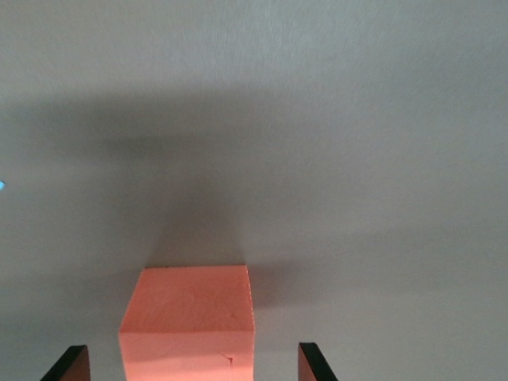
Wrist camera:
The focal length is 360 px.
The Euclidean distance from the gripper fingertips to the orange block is 1.1 cm.
